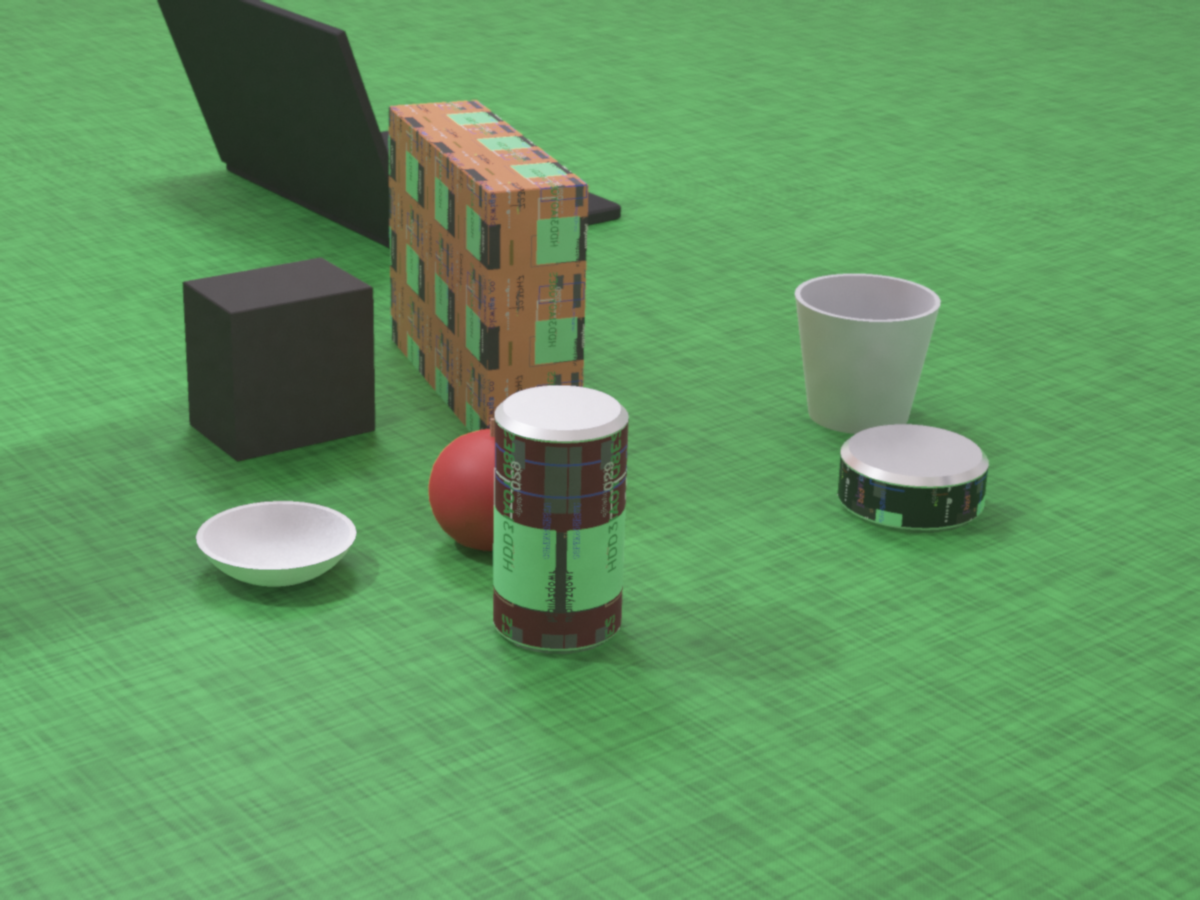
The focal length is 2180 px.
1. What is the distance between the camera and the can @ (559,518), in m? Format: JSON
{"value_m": 1.06}
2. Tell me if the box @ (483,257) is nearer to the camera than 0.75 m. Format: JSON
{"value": false}
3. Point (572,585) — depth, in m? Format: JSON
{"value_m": 1.08}
